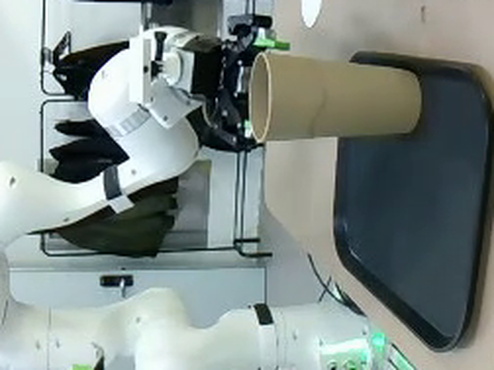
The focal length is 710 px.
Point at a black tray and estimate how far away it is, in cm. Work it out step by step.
Location: (414, 194)
Edge pixels: (398, 317), (430, 60)
Size in the image = √((430 − 398)² + (317 − 60)²) = 259 px
Real size ≈ 26.6 cm
Distance from the camera = focal length × real size ÷ size in the image = 710 × 26.6 ÷ 259 = 72.9 cm
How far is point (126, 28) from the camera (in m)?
4.217
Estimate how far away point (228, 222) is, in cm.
485.8
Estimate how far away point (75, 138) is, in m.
4.230
